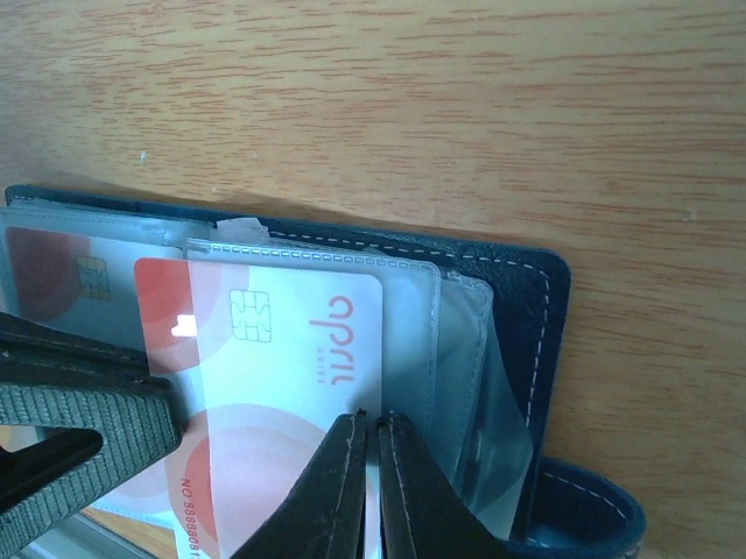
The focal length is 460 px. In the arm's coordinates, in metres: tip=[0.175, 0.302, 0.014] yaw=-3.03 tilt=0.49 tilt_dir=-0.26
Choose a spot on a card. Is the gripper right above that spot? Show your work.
Card: pixel (275, 346)
Going straight down, the gripper lands at: (372, 438)
Error right in the image ≈ -0.019 m
Error up in the image ≈ 0.019 m
Image right, in the arm's axes = (cos(yaw), sin(yaw)) = (cos(-3.03), sin(-3.03)) = (-0.994, -0.111)
Image up, in the arm's axes = (-sin(yaw), cos(yaw)) = (0.111, -0.994)
Move = error right · image right + error up · image up = -0.019 · (-0.994, -0.111) + 0.019 · (0.111, -0.994) = (0.021, -0.017) m
Target = tip + move = (0.175, 0.302) + (0.021, -0.017) = (0.196, 0.285) m
Distance to move = √(0.021² + (-0.017)²) = 0.027 m
Lined up (within 0.02 m)? 0.027 ≥ 0.02, so no
